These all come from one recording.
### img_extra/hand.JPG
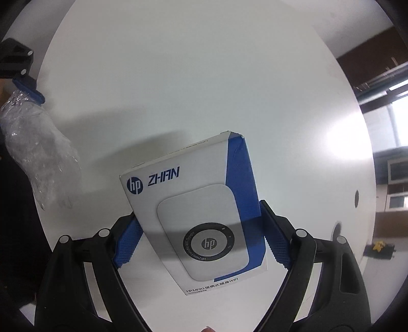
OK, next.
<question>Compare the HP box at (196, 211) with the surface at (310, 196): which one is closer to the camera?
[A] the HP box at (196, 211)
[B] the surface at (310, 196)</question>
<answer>[A]</answer>
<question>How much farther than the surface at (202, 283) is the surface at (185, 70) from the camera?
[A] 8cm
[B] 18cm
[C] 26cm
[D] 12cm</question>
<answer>[A]</answer>
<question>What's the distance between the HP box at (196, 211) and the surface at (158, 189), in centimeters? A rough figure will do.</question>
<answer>3cm</answer>
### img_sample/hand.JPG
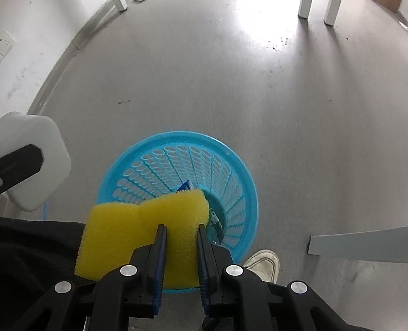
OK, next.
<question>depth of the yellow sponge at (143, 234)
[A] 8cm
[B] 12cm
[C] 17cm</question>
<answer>[B]</answer>
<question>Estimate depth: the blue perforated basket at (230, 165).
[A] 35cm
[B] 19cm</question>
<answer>[A]</answer>
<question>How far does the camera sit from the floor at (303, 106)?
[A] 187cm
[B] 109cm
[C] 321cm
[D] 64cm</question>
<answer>[D]</answer>
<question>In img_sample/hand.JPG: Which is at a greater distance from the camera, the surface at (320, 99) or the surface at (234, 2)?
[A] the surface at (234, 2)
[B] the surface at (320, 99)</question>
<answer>[A]</answer>
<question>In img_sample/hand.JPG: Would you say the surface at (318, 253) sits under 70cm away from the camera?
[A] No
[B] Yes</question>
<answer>[B]</answer>
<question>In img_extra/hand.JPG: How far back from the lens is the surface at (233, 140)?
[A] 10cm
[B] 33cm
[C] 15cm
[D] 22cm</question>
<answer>[A]</answer>
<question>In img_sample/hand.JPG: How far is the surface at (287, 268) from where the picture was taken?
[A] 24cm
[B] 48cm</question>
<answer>[B]</answer>
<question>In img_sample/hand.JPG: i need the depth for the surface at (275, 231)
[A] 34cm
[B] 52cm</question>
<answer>[B]</answer>
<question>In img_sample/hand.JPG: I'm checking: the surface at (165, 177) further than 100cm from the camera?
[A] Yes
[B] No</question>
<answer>[B]</answer>
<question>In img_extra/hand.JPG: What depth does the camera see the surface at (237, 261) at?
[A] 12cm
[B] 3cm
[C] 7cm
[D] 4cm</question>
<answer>[A]</answer>
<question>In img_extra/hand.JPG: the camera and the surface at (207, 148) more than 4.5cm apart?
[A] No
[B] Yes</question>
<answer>[B]</answer>
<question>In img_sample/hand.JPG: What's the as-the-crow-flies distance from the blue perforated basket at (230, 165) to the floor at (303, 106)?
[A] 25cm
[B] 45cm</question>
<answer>[B]</answer>
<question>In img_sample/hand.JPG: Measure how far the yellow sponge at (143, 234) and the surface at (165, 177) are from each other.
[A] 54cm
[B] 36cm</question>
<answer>[B]</answer>
